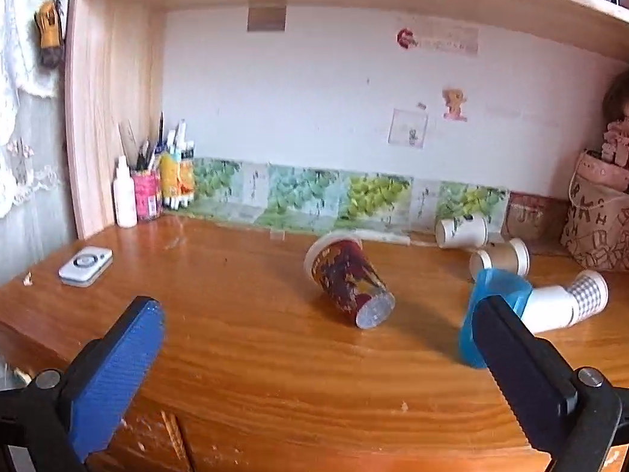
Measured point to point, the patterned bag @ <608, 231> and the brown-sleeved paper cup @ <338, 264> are 55.5 cm apart.
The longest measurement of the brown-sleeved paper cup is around 13.4 cm.
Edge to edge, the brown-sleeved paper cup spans 6.4 cm.
